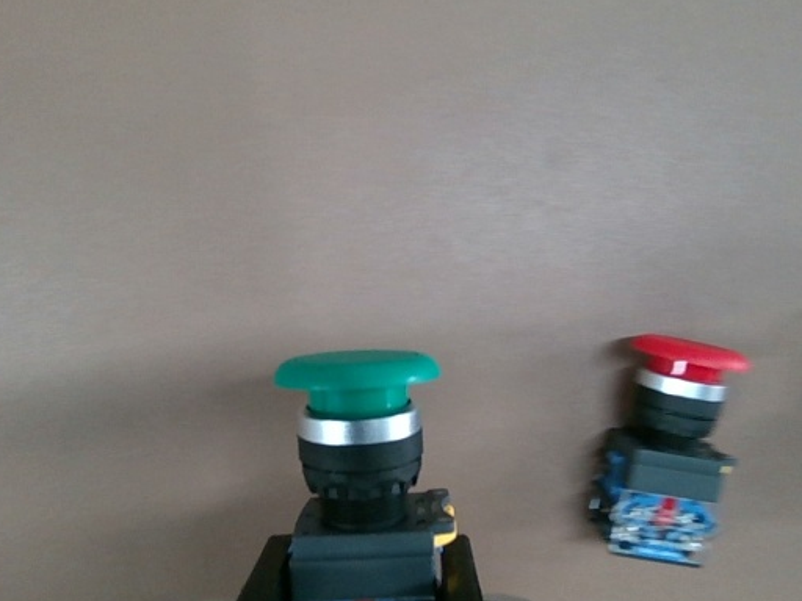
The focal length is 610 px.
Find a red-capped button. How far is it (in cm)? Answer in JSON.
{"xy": [680, 359], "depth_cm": 20.2}
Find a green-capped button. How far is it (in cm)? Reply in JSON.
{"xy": [353, 384], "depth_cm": 13.6}
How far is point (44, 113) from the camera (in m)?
0.220
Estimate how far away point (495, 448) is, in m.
0.232
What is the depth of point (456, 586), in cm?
13.1
